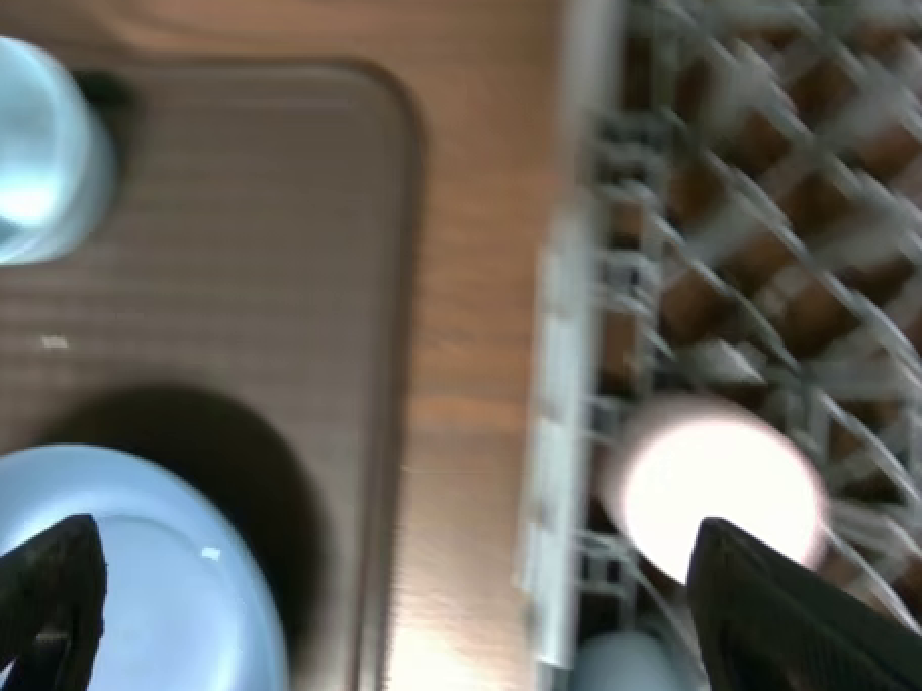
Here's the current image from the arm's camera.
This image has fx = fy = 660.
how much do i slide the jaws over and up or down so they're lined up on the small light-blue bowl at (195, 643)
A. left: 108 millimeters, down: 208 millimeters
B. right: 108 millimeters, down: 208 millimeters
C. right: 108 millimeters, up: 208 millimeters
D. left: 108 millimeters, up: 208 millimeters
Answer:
A
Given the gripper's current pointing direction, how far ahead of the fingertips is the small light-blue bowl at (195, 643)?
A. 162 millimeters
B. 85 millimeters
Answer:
A
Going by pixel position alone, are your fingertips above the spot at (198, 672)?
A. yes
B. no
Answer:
A
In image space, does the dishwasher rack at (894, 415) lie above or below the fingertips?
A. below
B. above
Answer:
B
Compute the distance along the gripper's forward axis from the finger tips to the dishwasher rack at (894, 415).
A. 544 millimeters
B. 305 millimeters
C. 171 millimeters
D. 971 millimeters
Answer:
C
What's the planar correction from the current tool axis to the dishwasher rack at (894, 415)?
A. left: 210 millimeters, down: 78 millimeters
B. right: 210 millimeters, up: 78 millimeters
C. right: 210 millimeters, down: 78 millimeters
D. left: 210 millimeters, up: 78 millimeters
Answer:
C
